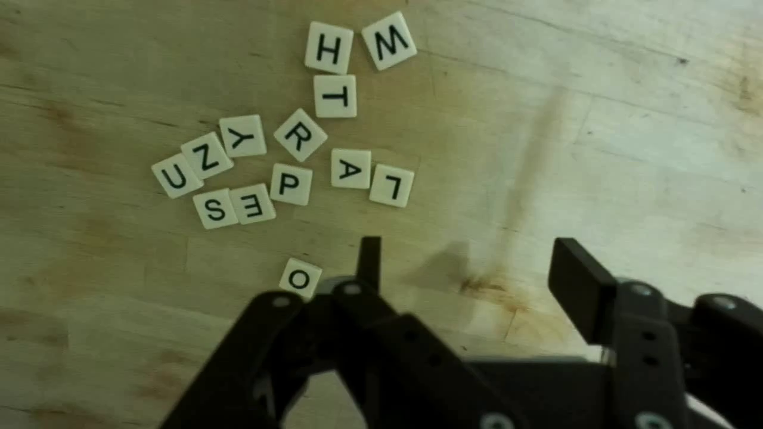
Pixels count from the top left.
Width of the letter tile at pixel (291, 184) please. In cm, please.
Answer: 1.9 centimeters
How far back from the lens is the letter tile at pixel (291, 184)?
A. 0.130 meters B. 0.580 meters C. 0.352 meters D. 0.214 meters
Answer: D. 0.214 meters
